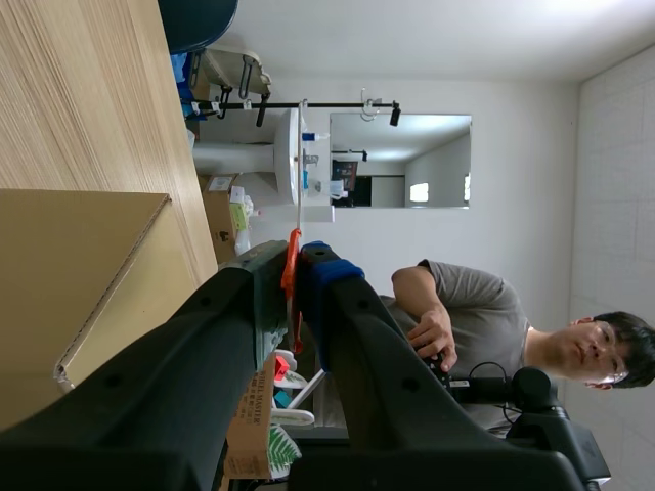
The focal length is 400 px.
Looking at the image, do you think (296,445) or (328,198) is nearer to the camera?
(296,445)

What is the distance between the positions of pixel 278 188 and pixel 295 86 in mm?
685

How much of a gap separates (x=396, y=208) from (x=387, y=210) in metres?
0.059

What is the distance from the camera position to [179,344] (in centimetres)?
7.1

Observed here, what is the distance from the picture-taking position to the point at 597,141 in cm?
225.6

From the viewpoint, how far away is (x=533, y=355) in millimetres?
1024

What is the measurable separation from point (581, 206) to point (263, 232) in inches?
76.06

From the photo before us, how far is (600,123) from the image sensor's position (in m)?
2.238

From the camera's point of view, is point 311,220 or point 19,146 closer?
point 19,146

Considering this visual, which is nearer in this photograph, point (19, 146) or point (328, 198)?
point (19, 146)

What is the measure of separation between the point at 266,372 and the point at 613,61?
7.990 ft

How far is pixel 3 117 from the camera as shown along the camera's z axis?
21.7 centimetres

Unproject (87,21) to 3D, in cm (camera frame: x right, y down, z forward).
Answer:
(-18.1, -16.3, 29.1)

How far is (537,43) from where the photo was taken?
191.2 cm

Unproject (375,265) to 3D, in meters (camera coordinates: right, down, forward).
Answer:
(0.265, 0.142, 2.561)

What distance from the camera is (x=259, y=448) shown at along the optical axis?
0.626 meters

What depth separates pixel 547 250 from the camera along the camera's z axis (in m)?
2.501

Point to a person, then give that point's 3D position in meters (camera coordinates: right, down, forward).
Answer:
[471,318], at (0.350, 0.192, 1.015)
